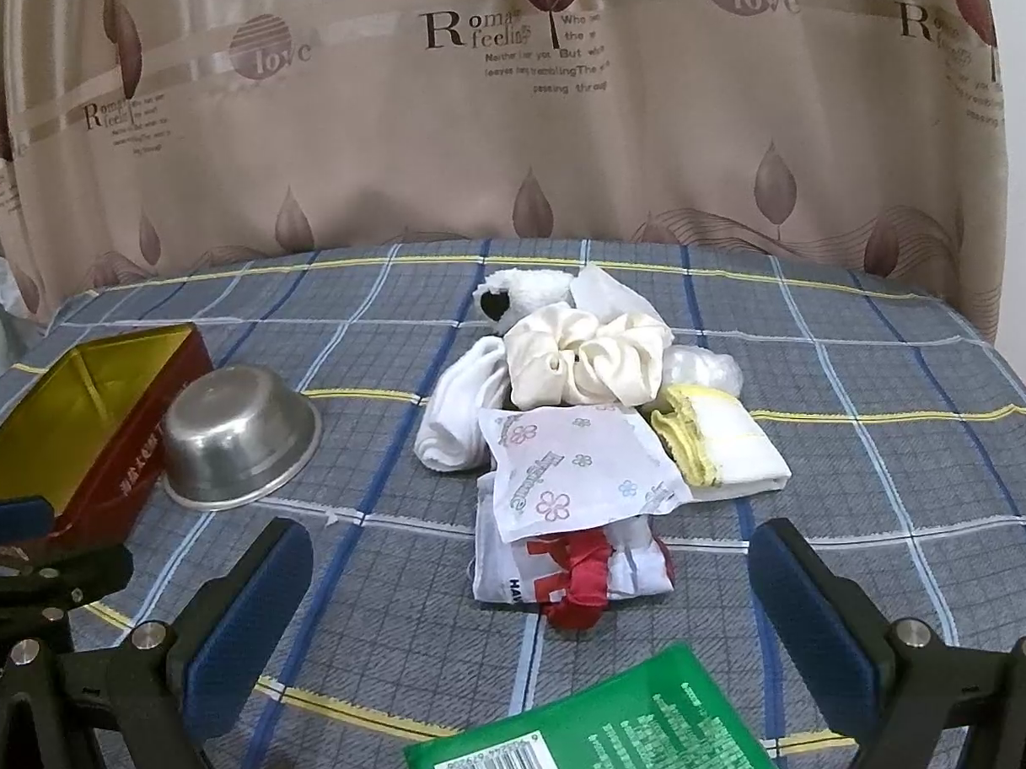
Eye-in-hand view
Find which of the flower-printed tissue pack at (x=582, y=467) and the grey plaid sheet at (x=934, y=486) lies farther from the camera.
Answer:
The grey plaid sheet is farther.
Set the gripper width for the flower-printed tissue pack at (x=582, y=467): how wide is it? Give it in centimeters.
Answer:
About 8.0 cm, judging by the image.
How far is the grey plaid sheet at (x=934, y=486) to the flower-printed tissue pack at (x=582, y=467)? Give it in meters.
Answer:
It comes to 0.242 m.
